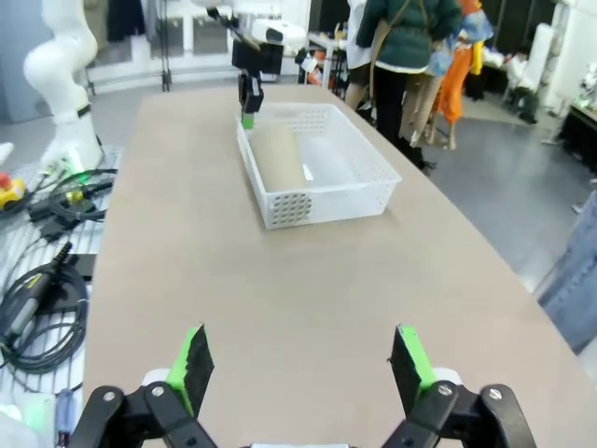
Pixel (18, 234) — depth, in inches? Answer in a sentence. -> Pixel (18, 234) is at a depth of 24.4 in.
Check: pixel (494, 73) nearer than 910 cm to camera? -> Yes.
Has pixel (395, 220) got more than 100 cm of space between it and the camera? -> No.
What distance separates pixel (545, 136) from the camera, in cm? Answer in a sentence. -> The distance between the lens and pixel (545, 136) is 379.2 cm.
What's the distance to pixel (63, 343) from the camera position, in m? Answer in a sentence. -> Relative to the camera, pixel (63, 343) sits at a depth of 0.448 m.
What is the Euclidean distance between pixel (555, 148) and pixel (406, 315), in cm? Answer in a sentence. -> The estimated distance from pixel (406, 315) to pixel (555, 148) is 476.3 cm.
